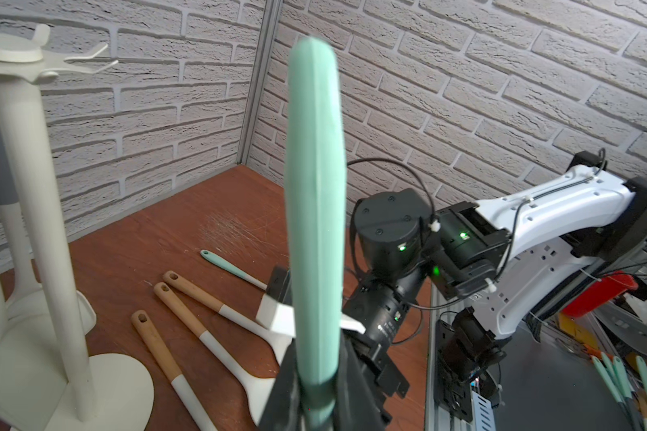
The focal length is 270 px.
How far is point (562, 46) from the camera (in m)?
0.55
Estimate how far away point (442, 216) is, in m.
0.32
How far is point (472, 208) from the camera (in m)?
0.32
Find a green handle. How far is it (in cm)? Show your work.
Location: (320, 243)
Edge pixels: (287, 233), (344, 233)
Apparent size = 344 − 287 = 57 px
True size ≈ 1.1 cm
Distance from the camera = focal length × true size / apparent size = 270 × 1.1 / 57 = 5.2 cm
